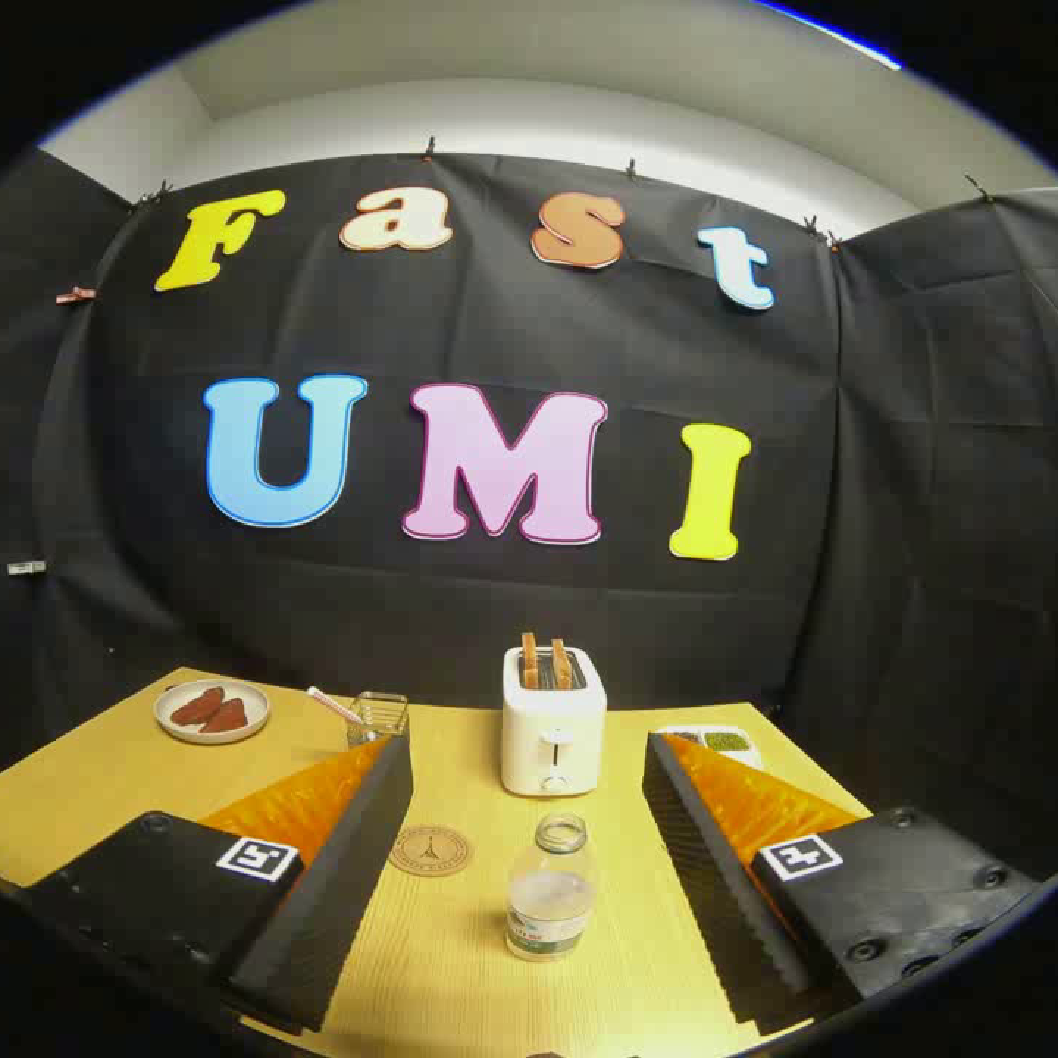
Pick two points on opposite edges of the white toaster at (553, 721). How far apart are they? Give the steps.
Physical span ~ 11.3 cm
Opposite edges: (501, 721), (603, 721)
Span in the image = 603 - 501 = 102 px
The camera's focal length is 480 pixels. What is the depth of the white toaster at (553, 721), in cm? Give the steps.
Distance = focal length * physical span / span in the image = 480 * 11.3 / 102 = 53.2 cm
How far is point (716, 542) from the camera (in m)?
0.878
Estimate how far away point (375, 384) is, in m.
0.756
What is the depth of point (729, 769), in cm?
11.3
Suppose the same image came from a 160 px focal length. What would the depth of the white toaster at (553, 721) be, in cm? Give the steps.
Distance = focal length * physical span / span in the image = 160 * 11.3 / 102 = 17.7 cm
